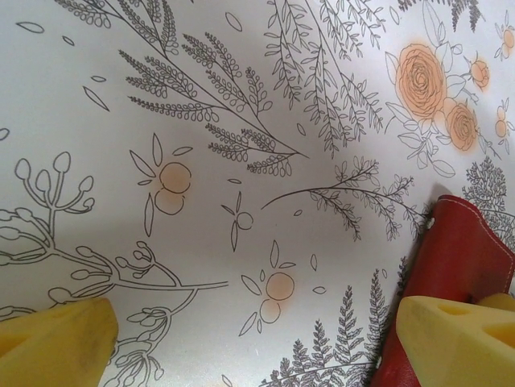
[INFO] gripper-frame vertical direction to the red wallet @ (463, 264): down
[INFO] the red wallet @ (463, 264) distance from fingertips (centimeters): 12.6
